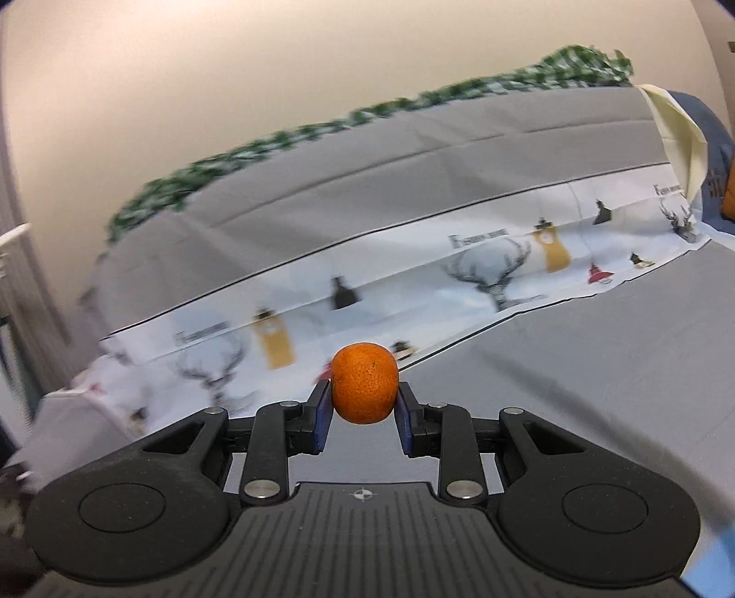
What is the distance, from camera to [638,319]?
0.460 meters

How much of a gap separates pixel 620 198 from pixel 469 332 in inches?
19.61

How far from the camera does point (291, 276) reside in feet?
2.154

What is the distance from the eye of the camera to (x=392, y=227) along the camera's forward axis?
641 mm

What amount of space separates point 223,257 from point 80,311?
1.604 feet

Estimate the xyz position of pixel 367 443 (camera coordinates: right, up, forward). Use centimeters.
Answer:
(0.4, -19.1, 46.5)

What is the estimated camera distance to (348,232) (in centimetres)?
64.3

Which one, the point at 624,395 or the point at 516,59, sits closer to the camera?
the point at 624,395

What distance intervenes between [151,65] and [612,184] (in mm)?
1220

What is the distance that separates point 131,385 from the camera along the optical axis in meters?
0.622

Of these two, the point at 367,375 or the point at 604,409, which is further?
the point at 604,409

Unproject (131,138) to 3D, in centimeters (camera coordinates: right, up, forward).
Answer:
(-64.1, 46.8, 69.7)

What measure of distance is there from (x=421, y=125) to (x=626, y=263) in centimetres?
55.9

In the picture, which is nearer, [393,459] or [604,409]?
[604,409]

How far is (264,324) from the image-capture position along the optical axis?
68.2 cm

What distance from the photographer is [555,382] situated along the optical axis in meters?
0.417

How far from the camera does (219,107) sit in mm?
700

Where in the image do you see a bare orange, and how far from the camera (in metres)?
(365, 383), 0.128 metres
